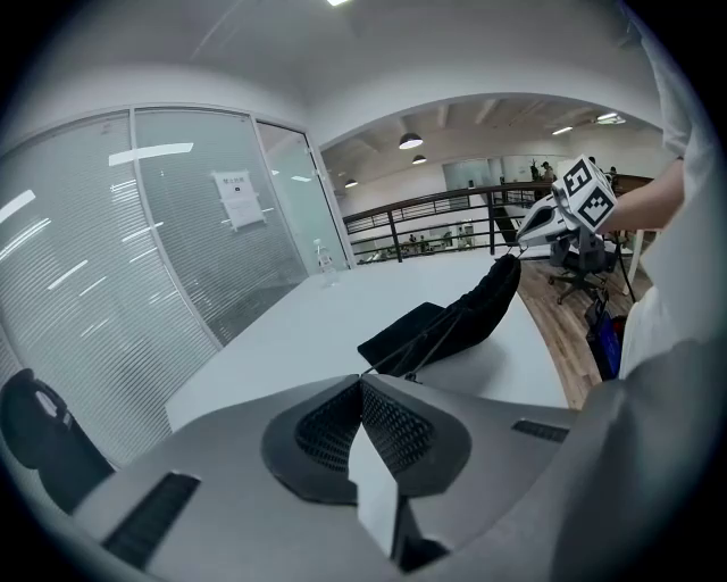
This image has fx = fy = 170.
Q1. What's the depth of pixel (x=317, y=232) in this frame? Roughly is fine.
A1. Somewhere near 81 inches.

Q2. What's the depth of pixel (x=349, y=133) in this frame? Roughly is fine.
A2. Somewhere near 70 inches.

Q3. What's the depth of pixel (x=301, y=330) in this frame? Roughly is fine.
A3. Somewhere near 21 inches.

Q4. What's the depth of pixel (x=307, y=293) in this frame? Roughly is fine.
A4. Somewhere near 32 inches.

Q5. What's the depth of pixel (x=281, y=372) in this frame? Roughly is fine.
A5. Somewhere near 15 inches.

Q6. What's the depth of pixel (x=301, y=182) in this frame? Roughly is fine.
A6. Somewhere near 71 inches.

